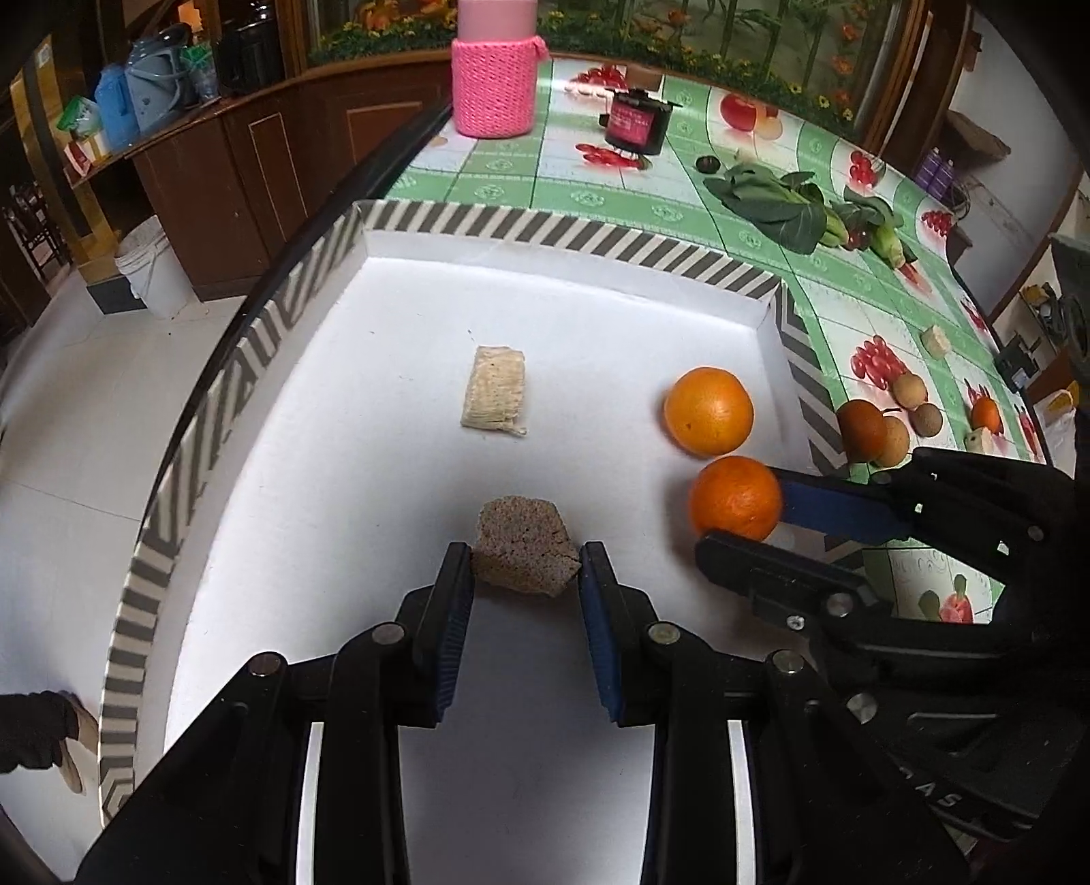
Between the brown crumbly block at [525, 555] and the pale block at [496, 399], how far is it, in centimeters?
About 5.7 centimeters
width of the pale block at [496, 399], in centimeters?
About 2.1 centimeters
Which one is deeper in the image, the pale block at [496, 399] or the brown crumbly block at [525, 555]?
The pale block
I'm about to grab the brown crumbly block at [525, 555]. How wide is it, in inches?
About 1.1 inches
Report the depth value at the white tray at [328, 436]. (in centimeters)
About 15.1 centimeters
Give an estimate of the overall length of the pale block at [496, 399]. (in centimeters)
About 3.1 centimeters
